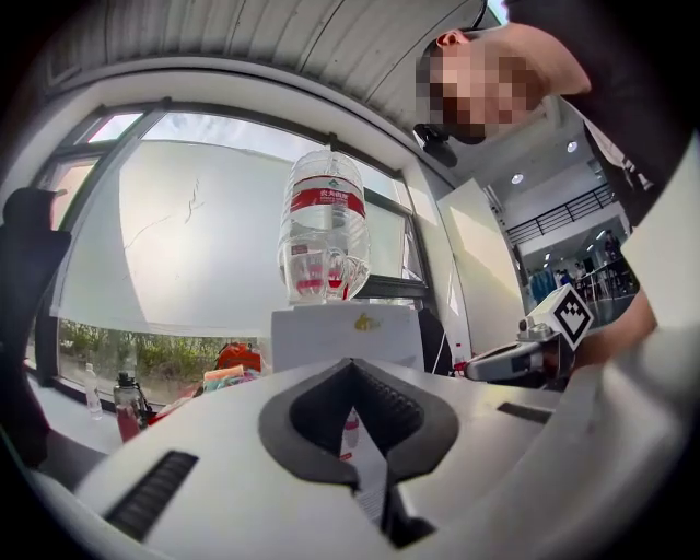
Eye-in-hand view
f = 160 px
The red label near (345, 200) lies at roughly 14.4 in from the camera.
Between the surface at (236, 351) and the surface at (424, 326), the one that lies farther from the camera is the surface at (424, 326).
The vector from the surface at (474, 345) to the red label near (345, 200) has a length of 51.6 in.
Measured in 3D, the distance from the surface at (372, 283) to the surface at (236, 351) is 32.1 in.
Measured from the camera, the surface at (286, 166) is 40.7 in away.
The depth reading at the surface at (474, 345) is 39.6 in.
